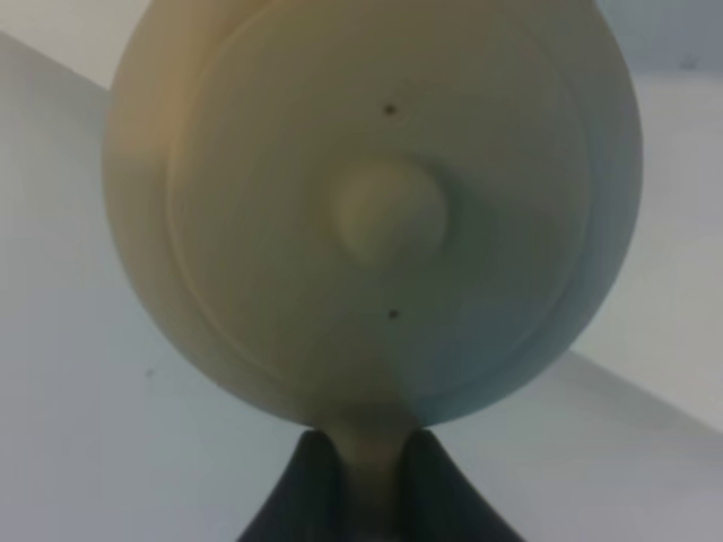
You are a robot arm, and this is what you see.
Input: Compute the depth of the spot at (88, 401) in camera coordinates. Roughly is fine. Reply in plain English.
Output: By my estimate, the spot at (88, 401) is 34 centimeters from the camera.
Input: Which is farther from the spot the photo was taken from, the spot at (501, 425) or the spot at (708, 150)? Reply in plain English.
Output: In this photo, of the spot at (501, 425) and the spot at (708, 150), the more distant one is the spot at (501, 425).
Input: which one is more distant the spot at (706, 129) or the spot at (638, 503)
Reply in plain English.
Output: As for the spot at (706, 129) and the spot at (638, 503), the farther away is the spot at (638, 503).
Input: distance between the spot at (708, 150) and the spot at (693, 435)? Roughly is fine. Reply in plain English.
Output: A straight line from the spot at (708, 150) to the spot at (693, 435) would be 15 centimeters long.
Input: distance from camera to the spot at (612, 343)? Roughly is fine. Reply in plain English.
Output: From where the picture was taken, the spot at (612, 343) is about 31 centimeters away.
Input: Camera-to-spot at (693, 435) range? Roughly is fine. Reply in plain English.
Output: The spot at (693, 435) has a depth from the camera of 32 centimeters.
